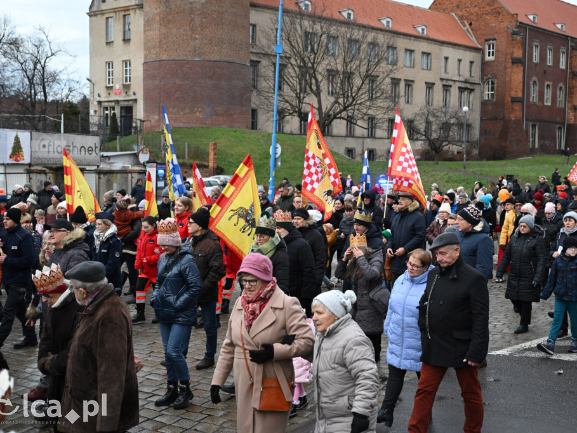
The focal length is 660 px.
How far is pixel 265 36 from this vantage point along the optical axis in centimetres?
5366

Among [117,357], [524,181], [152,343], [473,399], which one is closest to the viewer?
[117,357]

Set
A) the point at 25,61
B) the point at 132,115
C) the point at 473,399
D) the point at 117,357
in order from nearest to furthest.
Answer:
1. the point at 117,357
2. the point at 473,399
3. the point at 132,115
4. the point at 25,61

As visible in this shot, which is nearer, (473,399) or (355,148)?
(473,399)

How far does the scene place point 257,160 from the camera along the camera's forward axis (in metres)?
43.7

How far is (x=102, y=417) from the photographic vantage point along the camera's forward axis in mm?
4526

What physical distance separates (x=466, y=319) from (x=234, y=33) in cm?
4690

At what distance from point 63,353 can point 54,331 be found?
1.04 feet

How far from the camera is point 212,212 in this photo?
8831 millimetres

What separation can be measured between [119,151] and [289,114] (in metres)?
14.8

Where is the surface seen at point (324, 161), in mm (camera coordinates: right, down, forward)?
(737, -1118, 13388)

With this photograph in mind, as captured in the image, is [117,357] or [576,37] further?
[576,37]

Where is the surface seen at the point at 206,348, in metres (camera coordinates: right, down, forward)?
(-1.03, 1.67, 8.32)

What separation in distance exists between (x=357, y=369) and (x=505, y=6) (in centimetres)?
6928

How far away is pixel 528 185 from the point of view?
27.5 metres

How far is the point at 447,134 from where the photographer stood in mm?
60697

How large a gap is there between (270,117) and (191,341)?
46.2m

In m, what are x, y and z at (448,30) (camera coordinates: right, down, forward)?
(16.50, -19.22, 67.61)

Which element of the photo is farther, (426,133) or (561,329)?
(426,133)

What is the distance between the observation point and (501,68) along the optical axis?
67.4 metres

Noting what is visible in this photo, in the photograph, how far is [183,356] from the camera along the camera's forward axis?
6805mm

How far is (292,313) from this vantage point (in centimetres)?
495

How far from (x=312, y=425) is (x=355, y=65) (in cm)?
4953
